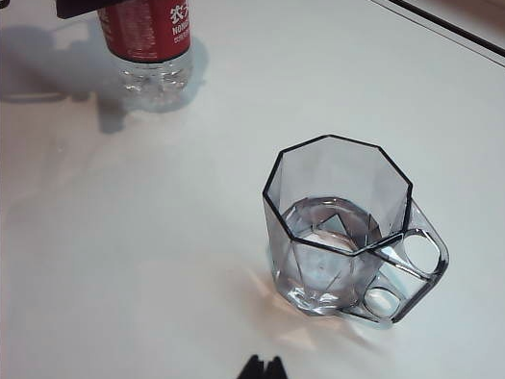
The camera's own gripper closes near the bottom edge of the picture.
What's the spacing between the jaw tips and the mug?
(a) 0.208 m
(b) 0.419 m

a

What's the spacing between the jaw tips and the bottle?
(a) 0.182 m
(b) 0.429 m
(c) 0.280 m

c

